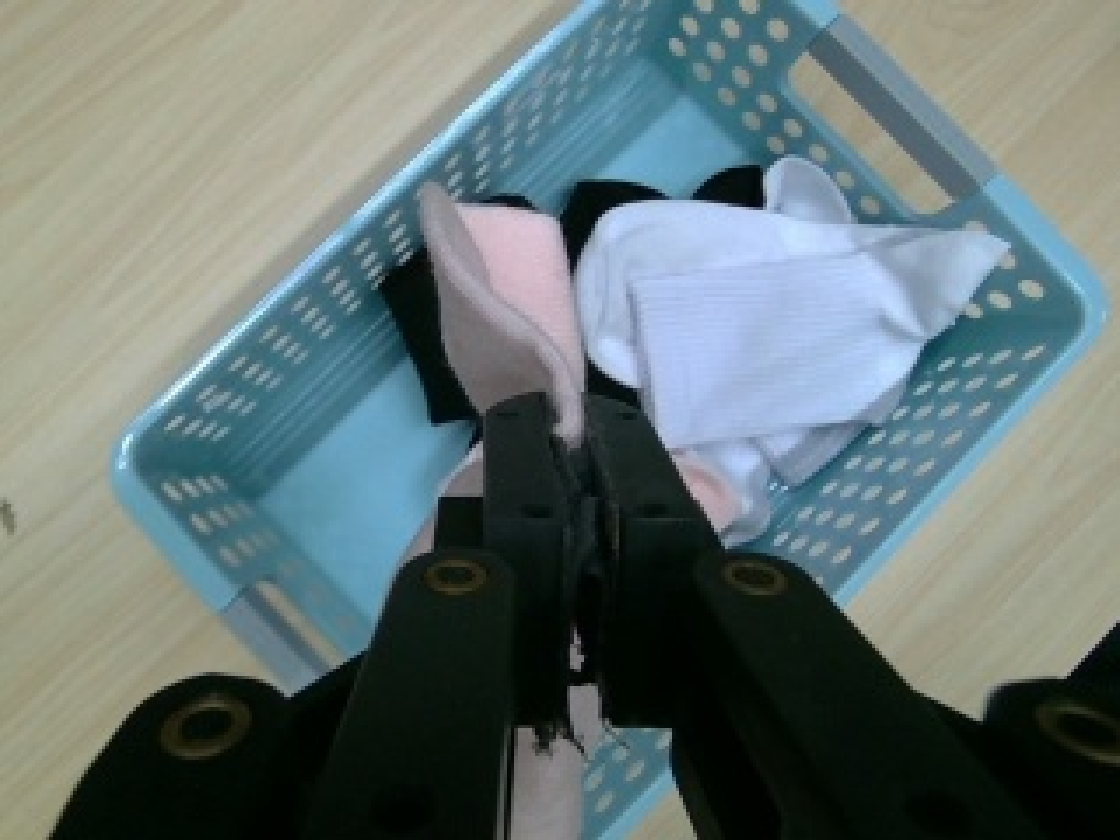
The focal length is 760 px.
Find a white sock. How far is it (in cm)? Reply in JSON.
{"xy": [782, 306], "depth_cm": 30.6}
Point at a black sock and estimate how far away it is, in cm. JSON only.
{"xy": [411, 316], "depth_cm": 30.1}
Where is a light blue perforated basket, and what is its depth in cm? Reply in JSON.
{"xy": [239, 376], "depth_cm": 27.8}
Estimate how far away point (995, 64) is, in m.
0.36
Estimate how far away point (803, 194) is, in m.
0.32
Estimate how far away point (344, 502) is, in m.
0.33
